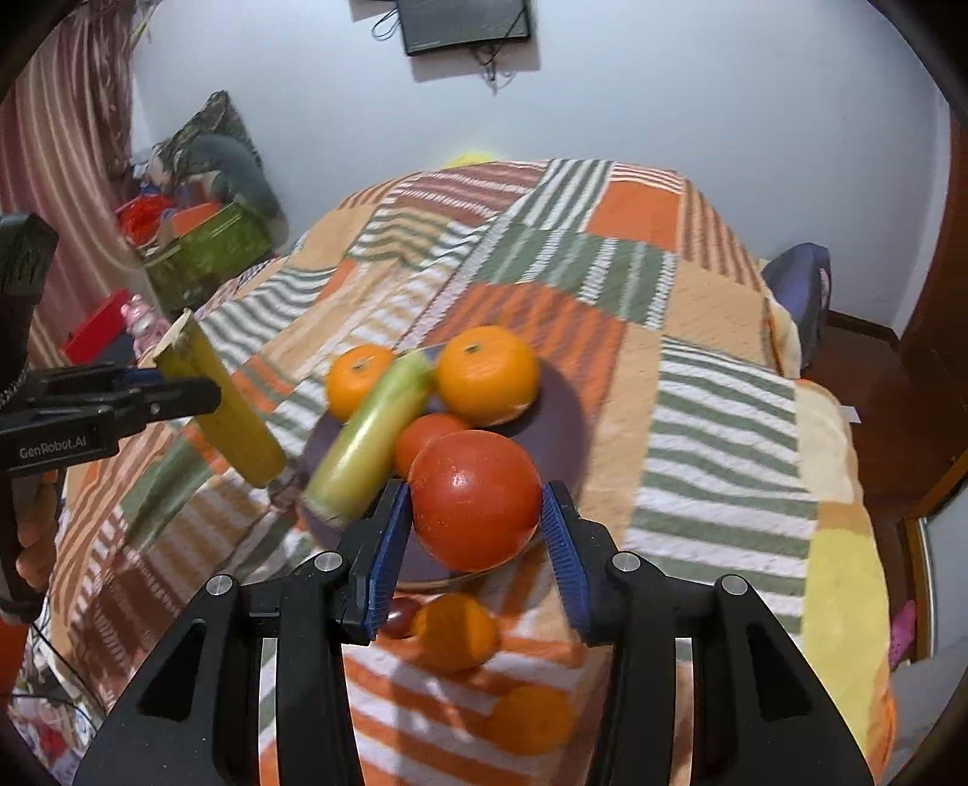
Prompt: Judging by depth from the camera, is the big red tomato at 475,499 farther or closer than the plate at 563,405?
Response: closer

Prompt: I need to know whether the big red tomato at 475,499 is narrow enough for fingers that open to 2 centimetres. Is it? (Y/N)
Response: N

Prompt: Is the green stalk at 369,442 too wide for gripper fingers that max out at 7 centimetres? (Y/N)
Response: N

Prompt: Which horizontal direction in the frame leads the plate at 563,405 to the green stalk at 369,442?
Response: left

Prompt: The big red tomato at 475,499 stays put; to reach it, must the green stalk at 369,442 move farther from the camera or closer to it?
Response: closer

